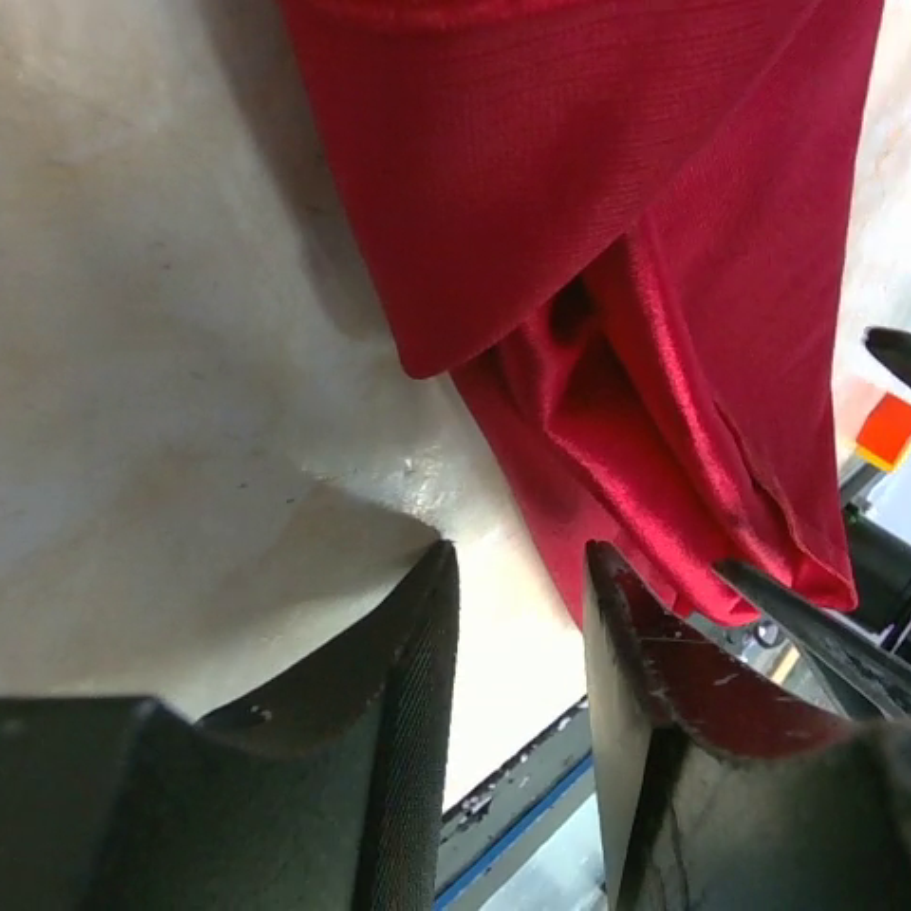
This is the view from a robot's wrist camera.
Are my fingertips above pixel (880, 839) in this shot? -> yes
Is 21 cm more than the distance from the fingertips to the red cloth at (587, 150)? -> yes
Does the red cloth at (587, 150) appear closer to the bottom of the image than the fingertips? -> no
